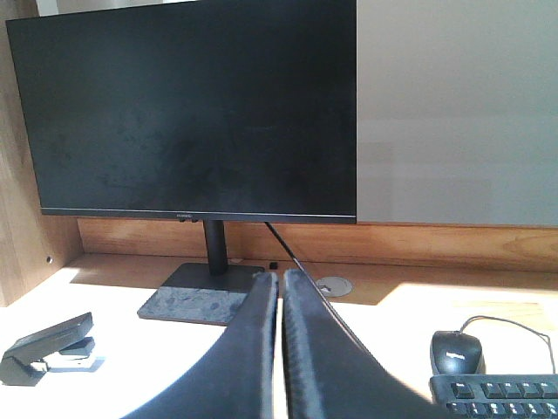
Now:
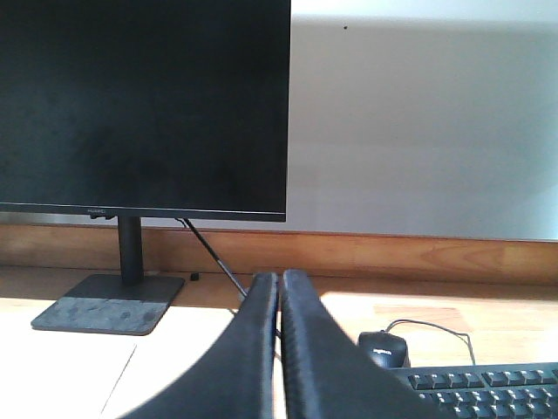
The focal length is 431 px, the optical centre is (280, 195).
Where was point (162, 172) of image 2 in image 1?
[239, 180]
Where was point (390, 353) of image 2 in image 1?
[463, 357]
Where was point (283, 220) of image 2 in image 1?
[354, 222]
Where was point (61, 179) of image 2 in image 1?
[152, 188]
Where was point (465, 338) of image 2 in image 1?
[545, 338]
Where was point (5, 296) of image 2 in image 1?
[114, 284]
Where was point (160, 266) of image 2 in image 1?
[242, 255]
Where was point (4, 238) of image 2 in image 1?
[109, 231]
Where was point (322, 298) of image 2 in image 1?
[396, 289]
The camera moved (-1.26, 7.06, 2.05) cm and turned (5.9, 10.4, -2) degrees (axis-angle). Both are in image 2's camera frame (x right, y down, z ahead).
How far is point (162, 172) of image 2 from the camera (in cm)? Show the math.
Same point in image 1: (239, 180)
Lens distortion: small
Corrected for the turn = (239, 180) rotated by (-5.9, -10.4, 2) degrees = (157, 222)
Parallax in y = 222 - 172 = 50 px
Pixels from centre = 222 - 195 = 27 px
Depth = (focal length * move down - pixels from centre * move ahead) / parallax = (431 * 7.06 - 27 * 2.05) / 50 = (3042.86 - 55.35) / 50 = 2987.51 / 50 = 59.8 cm
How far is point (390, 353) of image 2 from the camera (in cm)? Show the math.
Same point in image 1: (463, 357)
Lens distortion: small
Corrected for the turn = (463, 357) rotated by (-5.9, -10.4, 2) degrees = (376, 404)
Parallax in y = 404 - 353 = 51 px
Pixels from centre = 404 - 195 = 209 px
Depth = (focal length * move down - pixels from centre * move ahead) / parallax = (431 * 7.06 - 209 * 2.05) / 51 = (3042.86 - 428.45) / 51 = 2614.41 / 51 = 51.3 cm
